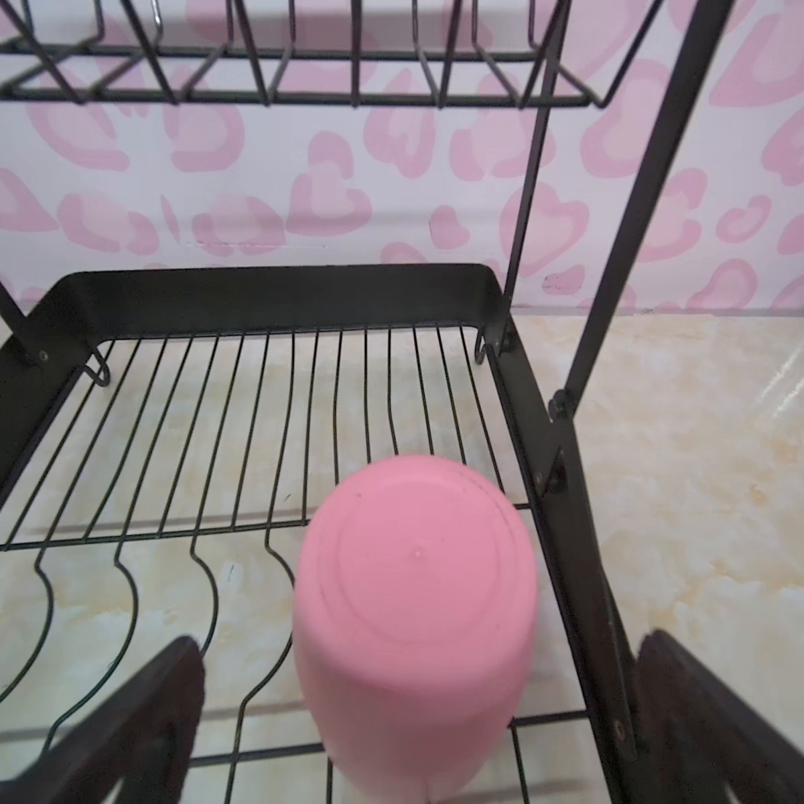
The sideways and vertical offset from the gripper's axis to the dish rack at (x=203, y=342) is 6.2 in to the left and 1.0 in down.
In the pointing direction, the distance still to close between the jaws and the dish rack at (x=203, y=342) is 10.3 in.
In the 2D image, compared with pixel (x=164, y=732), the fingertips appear higher.
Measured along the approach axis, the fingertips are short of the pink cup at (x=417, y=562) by 0.8 in.
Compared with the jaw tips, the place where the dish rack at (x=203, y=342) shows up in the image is higher.
